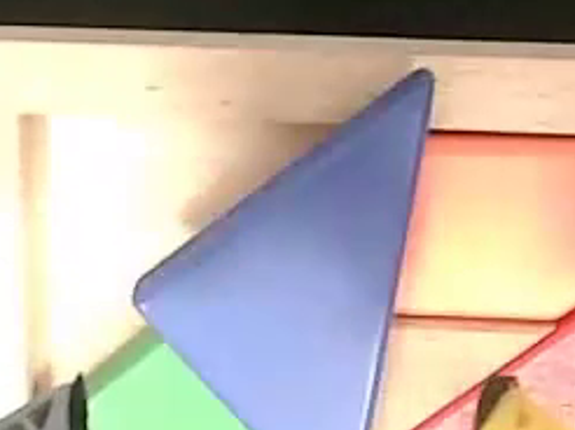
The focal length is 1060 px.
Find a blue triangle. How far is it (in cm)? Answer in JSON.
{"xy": [274, 302], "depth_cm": 13.4}
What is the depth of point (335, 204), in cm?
12.9
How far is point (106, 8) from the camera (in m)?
0.14
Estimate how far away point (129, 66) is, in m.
0.14
